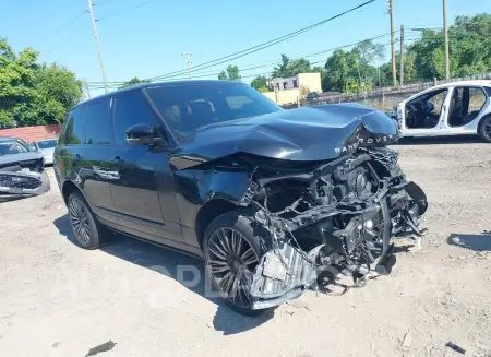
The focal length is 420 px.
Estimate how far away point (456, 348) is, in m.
2.738
